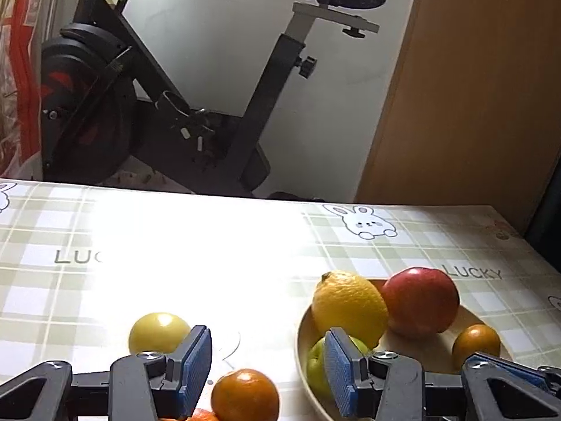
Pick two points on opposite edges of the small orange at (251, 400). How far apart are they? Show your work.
True size: about 4.0 cm
Endpoints: (211, 400), (279, 400)
Apparent size = 279 - 211 = 68 px
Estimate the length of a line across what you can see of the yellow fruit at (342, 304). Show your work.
True size: about 5.8 cm
Endpoints: (313, 296), (388, 317)
Apparent size = sqrt((388 - 313)^2 + (317 - 296)^2) = 78 px
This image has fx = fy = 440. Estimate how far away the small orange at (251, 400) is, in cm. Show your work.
Distance = focal length * true size / apparent size = 440 * 4.0 / 68 = 25.9 cm
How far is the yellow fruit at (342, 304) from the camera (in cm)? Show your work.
Distance = focal length * true size / apparent size = 440 * 5.8 / 78 = 32.7 cm
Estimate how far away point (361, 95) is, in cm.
128.9
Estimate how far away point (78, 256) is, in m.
0.369
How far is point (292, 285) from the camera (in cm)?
39.6
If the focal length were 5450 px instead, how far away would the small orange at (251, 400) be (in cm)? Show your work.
Distance = focal length * true size / apparent size = 5450 * 4.0 / 68 = 320.6 cm
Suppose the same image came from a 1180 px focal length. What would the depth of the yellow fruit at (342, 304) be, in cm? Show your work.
Distance = focal length * true size / apparent size = 1180 * 5.8 / 78 = 87.7 cm
